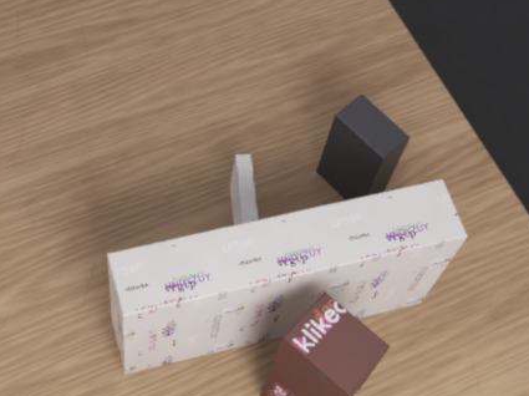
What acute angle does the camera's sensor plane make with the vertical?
62 degrees
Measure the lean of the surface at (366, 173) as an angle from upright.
0 degrees
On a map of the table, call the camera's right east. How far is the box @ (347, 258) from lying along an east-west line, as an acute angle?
17 degrees
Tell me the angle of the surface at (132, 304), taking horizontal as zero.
0 degrees
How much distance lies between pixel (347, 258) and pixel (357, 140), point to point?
0.112 m
